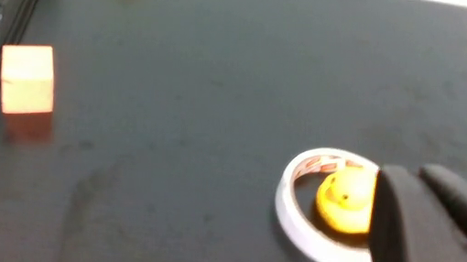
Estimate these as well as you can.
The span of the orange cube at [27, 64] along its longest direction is 2.8 in.
